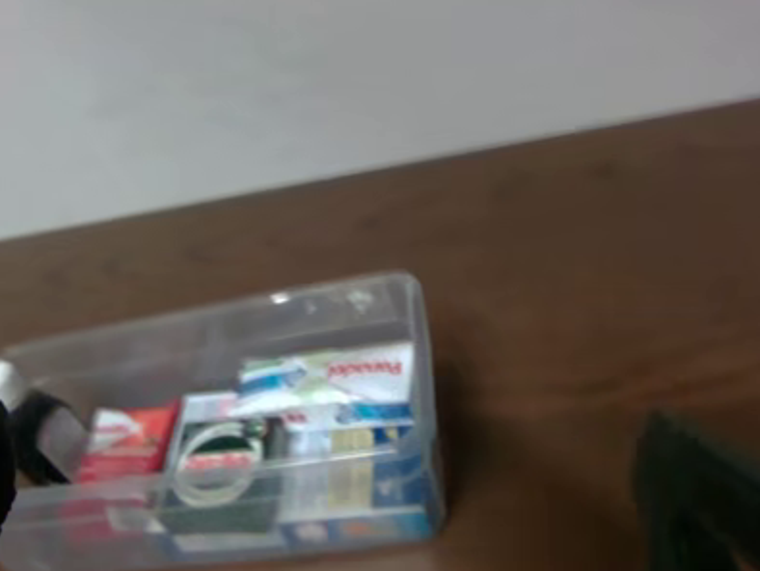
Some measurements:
Work out how far the container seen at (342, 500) is from the camera's viewpoint. (in meters) Number only.
=> 0.343
To line the tool tip up with the container, do you move up or down in the image?
=> down
Could you work out how far sideways the hand needs to shift to line up with the container in meters? Number only. Positive means right.
=> +0.010
